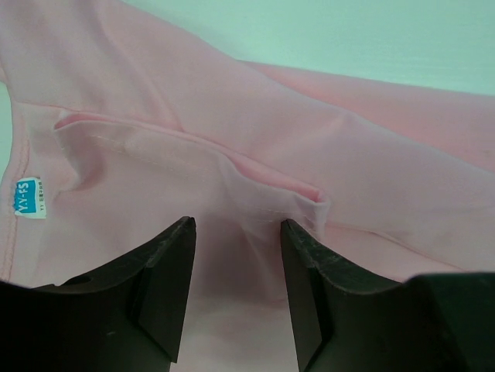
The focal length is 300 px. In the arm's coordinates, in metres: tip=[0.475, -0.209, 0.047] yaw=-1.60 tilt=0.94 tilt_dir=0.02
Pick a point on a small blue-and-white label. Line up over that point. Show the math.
Small blue-and-white label: pixel (29, 195)
Spot straight below the gripper: (240, 221)
Offset right in the picture: about -0.130 m
Offset up in the picture: about 0.016 m
Picture right, in the arm's axes = (cos(yaw), sin(yaw)) = (cos(-1.60), sin(-1.60)) = (-0.029, -1.000)
Picture up, in the arm's axes = (-sin(yaw), cos(yaw)) = (1.000, -0.029)
Move = offset right * picture right + offset up * picture up = -0.130 * (-0.029, -1.000) + 0.016 * (1.000, -0.029) = (0.020, 0.130) m
New position = tip + move = (0.475, -0.209) + (0.020, 0.130) = (0.495, -0.079) m
Length of the move = sqrt(0.020^2 + 0.130^2) = 0.132 m
Lined up before the move (within 0.02 m)? 0.132 >= 0.02, so no
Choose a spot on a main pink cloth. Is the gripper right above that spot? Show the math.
Main pink cloth: pixel (145, 129)
Spot straight below the gripper: (240, 221)
Offset right in the picture: about -0.051 m
Offset up in the picture: about 0.051 m
Picture right, in the arm's axes = (cos(yaw), sin(yaw)) = (cos(-1.60), sin(-1.60)) = (-0.029, -1.000)
Picture up, in the arm's axes = (-sin(yaw), cos(yaw)) = (1.000, -0.029)
Move = offset right * picture right + offset up * picture up = -0.051 * (-0.029, -1.000) + 0.051 * (1.000, -0.029) = (0.052, 0.050) m
New position = tip + move = (0.475, -0.209) + (0.052, 0.050) = (0.527, -0.159) m
Length of the move = sqrt(0.052^2 + 0.050^2) = 0.072 m
Lined up (within 0.02 m)? 0.072 >= 0.02, so no
